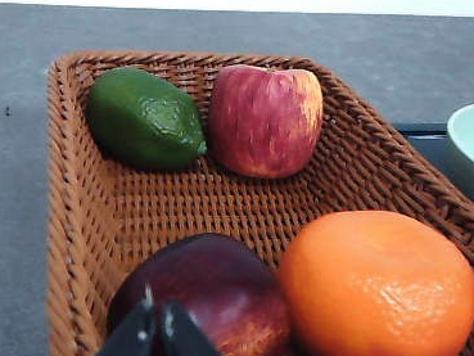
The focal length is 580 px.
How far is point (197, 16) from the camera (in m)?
0.718
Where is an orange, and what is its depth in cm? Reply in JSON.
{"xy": [382, 292], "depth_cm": 21.5}
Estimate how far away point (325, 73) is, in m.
0.405
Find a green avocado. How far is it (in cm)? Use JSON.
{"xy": [144, 121], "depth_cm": 34.8}
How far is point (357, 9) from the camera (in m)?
0.769
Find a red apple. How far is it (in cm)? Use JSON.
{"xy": [265, 109], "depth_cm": 33.7}
